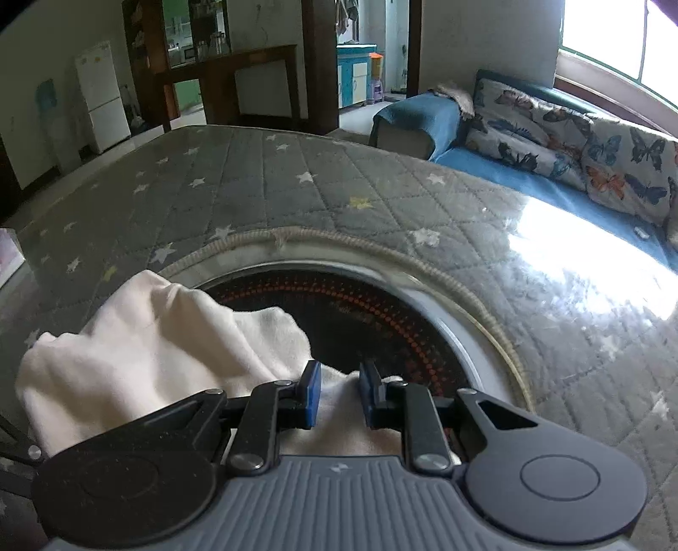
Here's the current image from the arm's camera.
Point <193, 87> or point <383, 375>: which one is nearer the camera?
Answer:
point <383, 375>
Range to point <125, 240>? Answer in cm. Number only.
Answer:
27.5
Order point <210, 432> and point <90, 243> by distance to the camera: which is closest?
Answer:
point <210, 432>
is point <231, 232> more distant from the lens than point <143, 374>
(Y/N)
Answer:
Y
